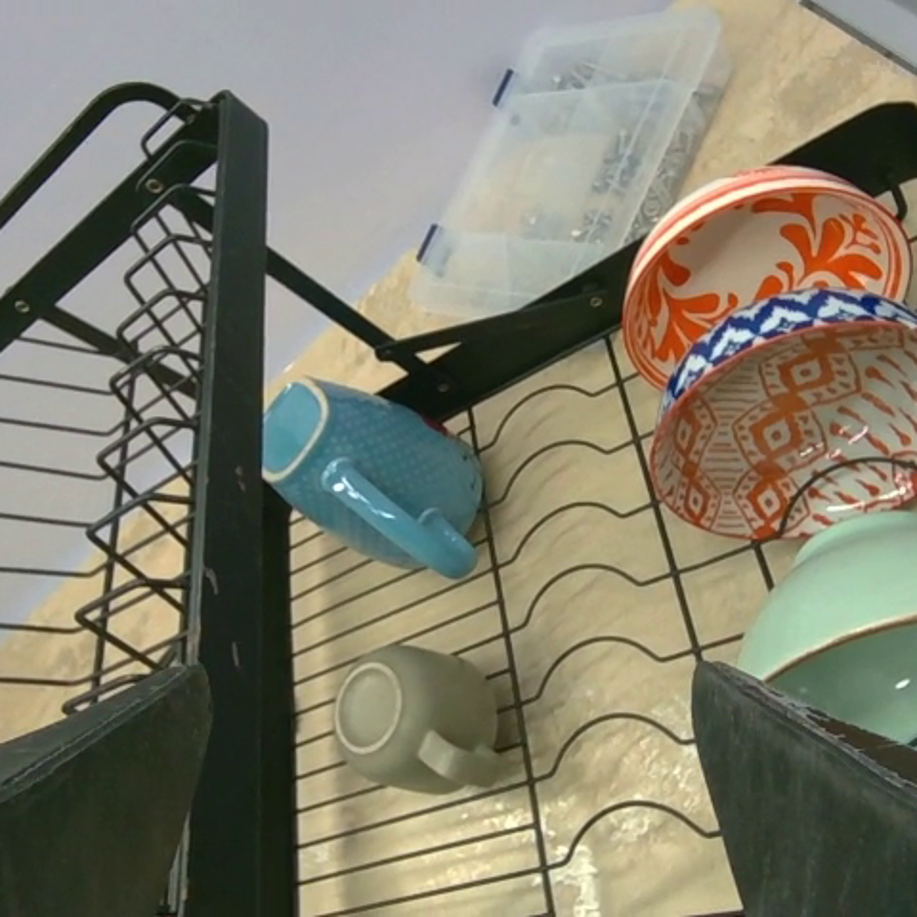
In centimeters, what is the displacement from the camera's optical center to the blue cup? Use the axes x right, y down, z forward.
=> -3.7, 0.4, 39.3
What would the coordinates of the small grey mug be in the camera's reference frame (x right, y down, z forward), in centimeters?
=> -1.7, 10.2, 35.7
